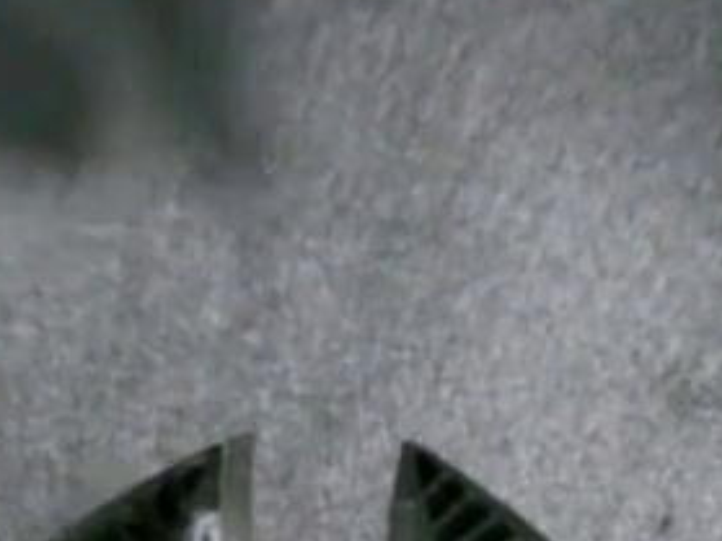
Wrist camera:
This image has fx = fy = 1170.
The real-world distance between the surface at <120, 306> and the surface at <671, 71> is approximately 74 millimeters.
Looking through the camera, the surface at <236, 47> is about 139 millimeters away.
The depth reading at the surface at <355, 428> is 158 millimeters.
